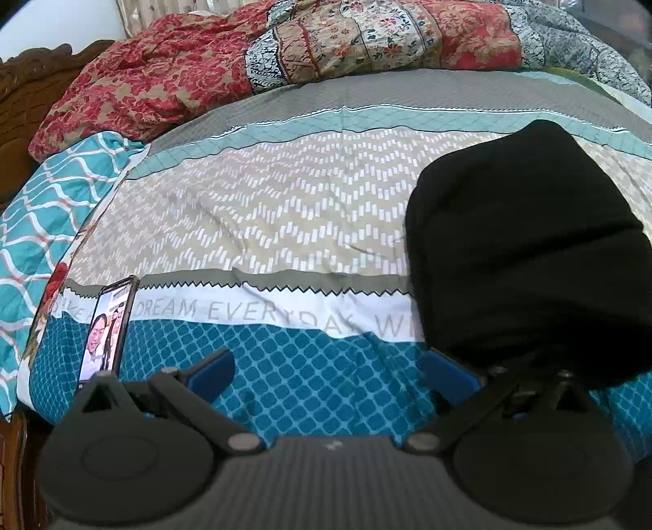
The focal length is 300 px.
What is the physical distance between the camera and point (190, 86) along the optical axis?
53.8 centimetres

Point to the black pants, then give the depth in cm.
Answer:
(525, 252), 14.9 cm

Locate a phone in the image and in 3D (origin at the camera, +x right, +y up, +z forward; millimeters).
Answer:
[108,330], at (-249, -54, 265)

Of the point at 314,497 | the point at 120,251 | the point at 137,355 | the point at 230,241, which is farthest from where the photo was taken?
the point at 120,251

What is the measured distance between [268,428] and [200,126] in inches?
23.37

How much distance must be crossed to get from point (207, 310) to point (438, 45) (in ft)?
2.202

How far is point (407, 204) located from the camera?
26.9 cm

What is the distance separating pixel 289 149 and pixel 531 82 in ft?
1.859

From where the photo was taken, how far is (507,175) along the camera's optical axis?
189mm

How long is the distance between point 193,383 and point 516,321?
144 mm

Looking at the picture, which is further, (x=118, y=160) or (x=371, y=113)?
(x=118, y=160)

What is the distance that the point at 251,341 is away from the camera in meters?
0.224

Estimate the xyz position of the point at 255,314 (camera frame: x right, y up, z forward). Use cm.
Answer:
(-6.3, -2.6, 24.0)

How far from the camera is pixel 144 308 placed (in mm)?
270

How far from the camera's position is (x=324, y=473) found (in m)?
0.051

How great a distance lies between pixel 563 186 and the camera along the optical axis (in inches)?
6.23

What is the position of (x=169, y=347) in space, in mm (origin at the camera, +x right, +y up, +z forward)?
(-142, -57, 231)

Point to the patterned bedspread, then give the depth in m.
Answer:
(285,219), 0.300 m

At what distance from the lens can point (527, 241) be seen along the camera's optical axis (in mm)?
150

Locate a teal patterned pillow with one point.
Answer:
[45, 204]

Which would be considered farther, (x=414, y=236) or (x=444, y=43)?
(x=444, y=43)
